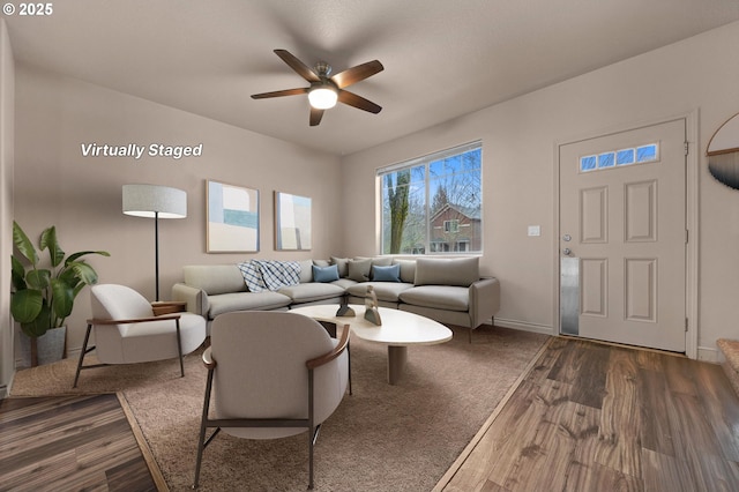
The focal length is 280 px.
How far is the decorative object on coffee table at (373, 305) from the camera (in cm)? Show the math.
Endpoints: (368, 285), (376, 326)
Physical size ≈ 32.3 cm
Apparent size = √((376 − 368)² + (326 − 285)²) = 42 px
Distance = focal length × physical size / apparent size = 280 × 32.3 / 42 = 215.3 cm
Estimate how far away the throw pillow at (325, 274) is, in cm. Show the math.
Endpoints: (312, 273), (339, 273)
Physical size ≈ 41.8 cm
Apparent size = 339 − 312 = 27 px
Distance = focal length × physical size / apparent size = 280 × 41.8 / 27 = 433.5 cm
